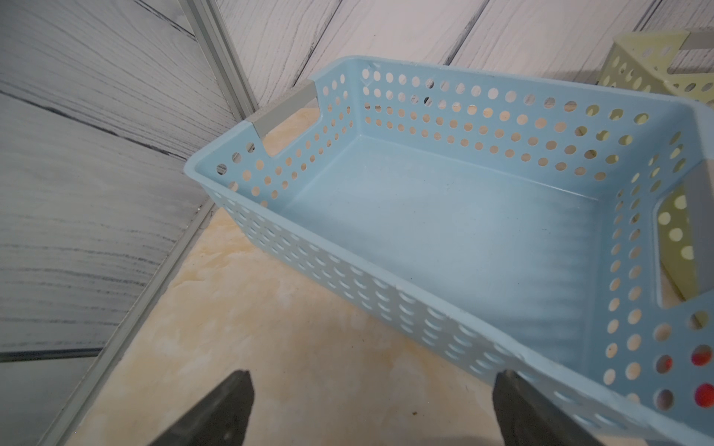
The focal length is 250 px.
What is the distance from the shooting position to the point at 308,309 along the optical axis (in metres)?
0.190

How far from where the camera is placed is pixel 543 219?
0.721 feet

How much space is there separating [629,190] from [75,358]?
1.565ft

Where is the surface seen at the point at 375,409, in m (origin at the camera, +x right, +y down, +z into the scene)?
(0.006, 0.097, 0.150)

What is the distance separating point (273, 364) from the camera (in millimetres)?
169

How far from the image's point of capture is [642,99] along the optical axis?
17.4 centimetres

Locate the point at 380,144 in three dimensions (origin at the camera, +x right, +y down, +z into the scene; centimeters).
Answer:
(1.9, -10.4, 30.3)

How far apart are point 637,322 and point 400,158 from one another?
0.224m

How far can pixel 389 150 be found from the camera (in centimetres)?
29.4

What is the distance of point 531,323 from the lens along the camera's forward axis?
6.68 inches

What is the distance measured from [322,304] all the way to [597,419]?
0.509 feet

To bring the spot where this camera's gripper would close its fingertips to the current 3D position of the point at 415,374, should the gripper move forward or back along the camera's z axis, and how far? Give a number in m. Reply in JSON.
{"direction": "forward", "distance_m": 0.064}

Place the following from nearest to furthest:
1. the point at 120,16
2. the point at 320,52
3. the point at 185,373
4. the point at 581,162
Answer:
the point at 185,373, the point at 581,162, the point at 120,16, the point at 320,52

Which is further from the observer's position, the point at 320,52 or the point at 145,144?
the point at 320,52

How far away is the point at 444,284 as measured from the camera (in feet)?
0.630

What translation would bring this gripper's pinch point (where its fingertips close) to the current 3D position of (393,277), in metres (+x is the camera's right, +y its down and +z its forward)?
(0.012, -0.033, 0.015)

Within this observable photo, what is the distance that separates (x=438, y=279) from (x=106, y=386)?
0.790 ft

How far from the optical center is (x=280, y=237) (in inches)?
6.06

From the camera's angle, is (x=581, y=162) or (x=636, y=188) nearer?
(x=636, y=188)

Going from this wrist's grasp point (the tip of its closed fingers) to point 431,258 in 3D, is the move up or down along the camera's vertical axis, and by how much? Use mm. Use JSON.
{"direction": "up", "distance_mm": 33}

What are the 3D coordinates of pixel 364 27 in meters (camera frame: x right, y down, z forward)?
(-0.002, -0.252, 0.322)

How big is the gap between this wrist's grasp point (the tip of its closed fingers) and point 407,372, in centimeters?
7.7

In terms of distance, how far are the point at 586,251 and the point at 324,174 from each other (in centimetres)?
24.7

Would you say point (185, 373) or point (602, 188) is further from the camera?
point (602, 188)

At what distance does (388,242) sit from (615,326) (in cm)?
15.3

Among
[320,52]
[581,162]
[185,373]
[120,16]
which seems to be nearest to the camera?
[185,373]

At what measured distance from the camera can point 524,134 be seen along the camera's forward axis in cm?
22.7
